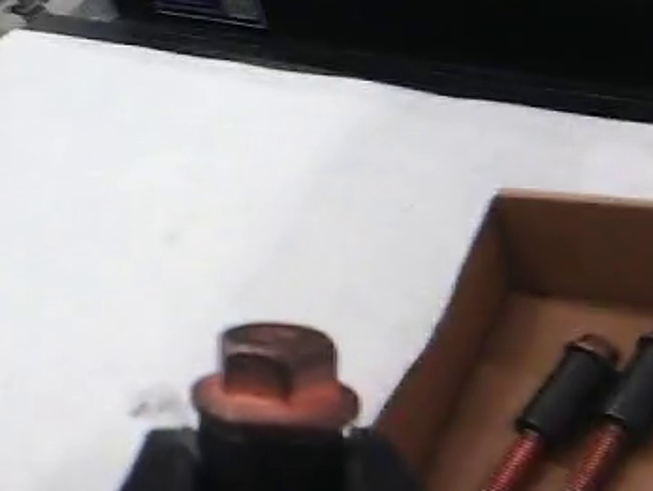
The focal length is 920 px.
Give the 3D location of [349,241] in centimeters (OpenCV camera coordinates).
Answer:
(1.0, -0.2, 42.2)

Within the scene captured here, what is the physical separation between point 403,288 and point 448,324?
50mm

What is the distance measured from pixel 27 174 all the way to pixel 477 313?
1.035ft

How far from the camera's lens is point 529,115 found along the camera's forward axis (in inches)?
17.69

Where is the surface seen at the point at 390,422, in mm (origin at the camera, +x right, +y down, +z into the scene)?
(22, 61, 317)

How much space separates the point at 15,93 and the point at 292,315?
0.337 meters

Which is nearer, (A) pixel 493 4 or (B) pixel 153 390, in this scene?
(B) pixel 153 390

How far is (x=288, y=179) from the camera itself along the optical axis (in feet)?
1.534

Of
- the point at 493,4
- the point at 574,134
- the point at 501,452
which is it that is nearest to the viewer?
the point at 501,452

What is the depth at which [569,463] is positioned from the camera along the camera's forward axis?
1.019 feet

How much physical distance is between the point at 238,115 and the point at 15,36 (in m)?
0.273

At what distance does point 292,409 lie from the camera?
10.0 cm

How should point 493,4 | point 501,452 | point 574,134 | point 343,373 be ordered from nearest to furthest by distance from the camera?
1. point 501,452
2. point 343,373
3. point 574,134
4. point 493,4

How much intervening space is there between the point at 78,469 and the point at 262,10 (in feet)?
1.173

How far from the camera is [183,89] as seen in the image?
0.564 meters

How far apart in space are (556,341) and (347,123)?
18.9 centimetres

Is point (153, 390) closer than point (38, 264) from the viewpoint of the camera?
Yes

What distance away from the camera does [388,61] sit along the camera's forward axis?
1.797ft

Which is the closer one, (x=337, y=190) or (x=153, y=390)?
(x=153, y=390)

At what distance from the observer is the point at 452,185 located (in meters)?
0.429

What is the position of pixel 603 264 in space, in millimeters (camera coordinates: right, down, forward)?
(100, 7, 341)

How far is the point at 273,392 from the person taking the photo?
10.2cm

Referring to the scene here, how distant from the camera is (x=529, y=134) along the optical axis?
439mm
